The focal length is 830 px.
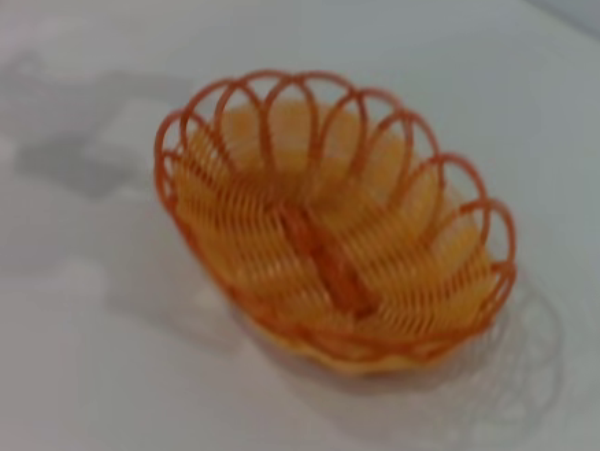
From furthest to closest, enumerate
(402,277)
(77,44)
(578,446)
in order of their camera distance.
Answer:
(77,44) → (402,277) → (578,446)

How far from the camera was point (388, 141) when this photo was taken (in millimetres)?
373

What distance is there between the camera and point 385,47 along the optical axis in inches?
18.90

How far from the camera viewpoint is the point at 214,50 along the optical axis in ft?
1.578

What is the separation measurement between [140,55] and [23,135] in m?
0.089

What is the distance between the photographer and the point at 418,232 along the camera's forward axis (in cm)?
35.1

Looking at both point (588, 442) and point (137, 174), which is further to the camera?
point (137, 174)

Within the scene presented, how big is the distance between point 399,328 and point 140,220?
13.1cm

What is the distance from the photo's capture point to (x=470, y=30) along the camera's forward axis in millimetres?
492

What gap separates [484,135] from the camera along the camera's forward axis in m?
0.416

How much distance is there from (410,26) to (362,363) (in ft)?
0.906

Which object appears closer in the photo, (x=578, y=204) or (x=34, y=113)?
(x=578, y=204)

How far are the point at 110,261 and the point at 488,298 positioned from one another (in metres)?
0.160

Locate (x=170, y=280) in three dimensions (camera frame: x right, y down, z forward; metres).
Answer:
(-0.054, 0.023, 0.347)

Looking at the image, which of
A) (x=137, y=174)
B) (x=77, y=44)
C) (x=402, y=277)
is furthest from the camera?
(x=77, y=44)

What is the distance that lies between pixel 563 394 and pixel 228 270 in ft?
0.442

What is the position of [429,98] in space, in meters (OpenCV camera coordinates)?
(0.069, -0.068, 0.441)

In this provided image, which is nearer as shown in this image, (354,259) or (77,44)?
(354,259)

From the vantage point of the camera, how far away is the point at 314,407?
0.977 feet

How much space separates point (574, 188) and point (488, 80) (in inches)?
3.77

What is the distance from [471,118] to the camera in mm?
426

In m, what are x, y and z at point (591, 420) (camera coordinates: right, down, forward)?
(0.103, 0.069, 0.291)

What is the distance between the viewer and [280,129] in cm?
38.1
